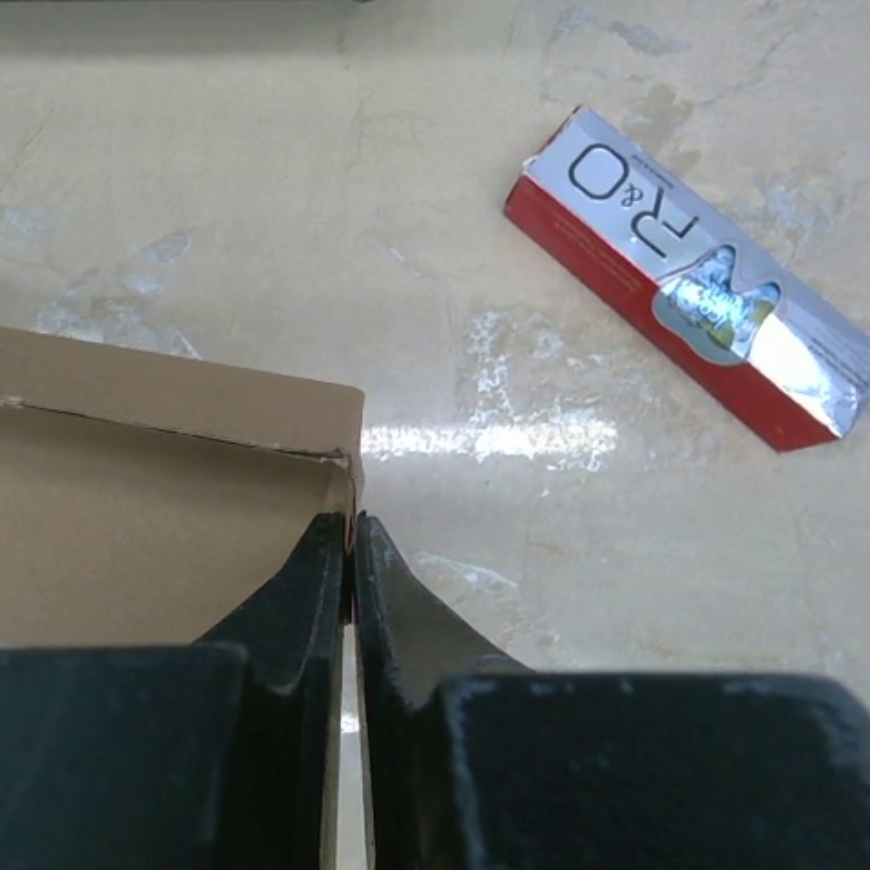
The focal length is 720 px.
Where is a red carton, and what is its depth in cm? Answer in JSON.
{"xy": [667, 254], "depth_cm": 31.8}
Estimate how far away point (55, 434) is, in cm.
17.4
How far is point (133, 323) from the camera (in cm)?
35.5
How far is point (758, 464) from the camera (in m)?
0.349
